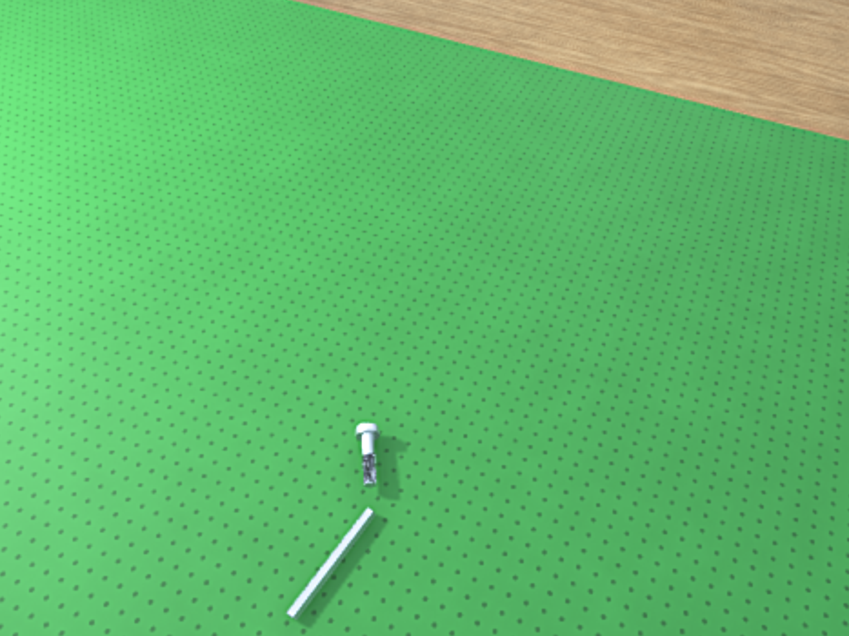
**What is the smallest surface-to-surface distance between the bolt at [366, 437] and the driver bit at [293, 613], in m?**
0.013

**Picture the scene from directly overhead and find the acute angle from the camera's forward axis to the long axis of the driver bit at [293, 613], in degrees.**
35

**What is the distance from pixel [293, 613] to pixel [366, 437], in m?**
0.110

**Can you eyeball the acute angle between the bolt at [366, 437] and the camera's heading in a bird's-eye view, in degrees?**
5

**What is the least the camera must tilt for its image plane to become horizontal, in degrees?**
41

